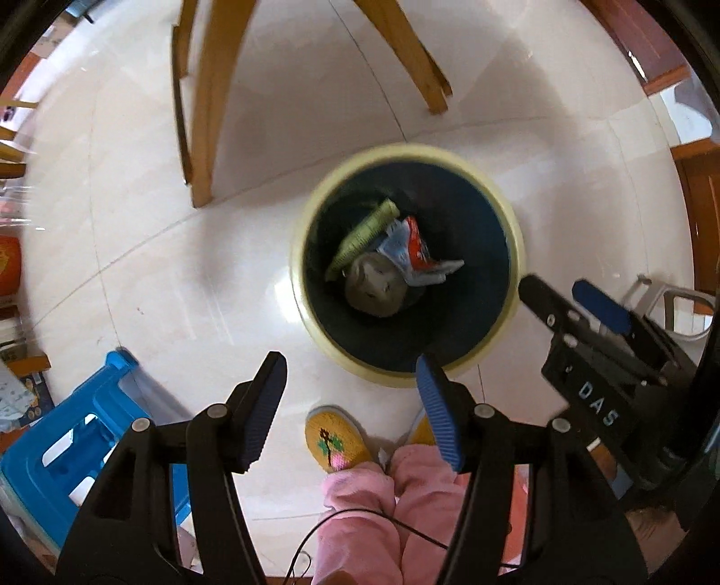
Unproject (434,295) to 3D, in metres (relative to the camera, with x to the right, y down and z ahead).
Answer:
(0.137, 0.019, 0.458)

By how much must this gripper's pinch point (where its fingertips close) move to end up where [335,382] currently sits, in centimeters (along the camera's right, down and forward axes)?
(-3.6, 15.8, 39.1)

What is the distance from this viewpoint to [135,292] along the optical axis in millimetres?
496

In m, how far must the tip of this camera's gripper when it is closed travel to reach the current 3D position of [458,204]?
0.259

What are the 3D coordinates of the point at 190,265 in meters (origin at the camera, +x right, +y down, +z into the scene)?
(-0.334, -0.038, 0.495)

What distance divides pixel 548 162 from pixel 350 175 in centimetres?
56.2

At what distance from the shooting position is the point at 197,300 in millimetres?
501

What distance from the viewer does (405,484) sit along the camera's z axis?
0.399m

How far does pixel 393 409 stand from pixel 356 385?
0.096 m

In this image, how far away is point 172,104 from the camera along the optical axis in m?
0.463

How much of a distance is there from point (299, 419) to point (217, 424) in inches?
20.55

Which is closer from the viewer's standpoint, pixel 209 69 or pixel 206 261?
pixel 209 69

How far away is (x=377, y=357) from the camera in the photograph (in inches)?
12.20

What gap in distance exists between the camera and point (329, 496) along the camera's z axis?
1.275ft

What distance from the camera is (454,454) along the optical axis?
2.61 inches

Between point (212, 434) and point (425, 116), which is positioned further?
point (425, 116)

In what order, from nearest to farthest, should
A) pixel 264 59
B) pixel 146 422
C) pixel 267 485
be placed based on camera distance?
pixel 146 422
pixel 264 59
pixel 267 485

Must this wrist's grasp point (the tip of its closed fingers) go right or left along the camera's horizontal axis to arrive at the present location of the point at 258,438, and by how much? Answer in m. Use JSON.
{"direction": "left", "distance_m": 0.032}

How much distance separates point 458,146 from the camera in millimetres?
489

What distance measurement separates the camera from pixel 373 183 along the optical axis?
0.320m

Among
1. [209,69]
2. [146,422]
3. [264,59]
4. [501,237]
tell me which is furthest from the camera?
[264,59]

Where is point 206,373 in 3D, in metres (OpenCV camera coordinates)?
(-0.317, 0.193, 0.513)

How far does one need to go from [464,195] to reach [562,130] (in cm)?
55.7

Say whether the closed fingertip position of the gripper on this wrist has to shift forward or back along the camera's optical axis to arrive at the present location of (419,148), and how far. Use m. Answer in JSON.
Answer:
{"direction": "forward", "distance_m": 0.111}

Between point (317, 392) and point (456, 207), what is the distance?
0.421 m

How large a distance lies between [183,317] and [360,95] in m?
0.593

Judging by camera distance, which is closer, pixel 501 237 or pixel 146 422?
pixel 146 422
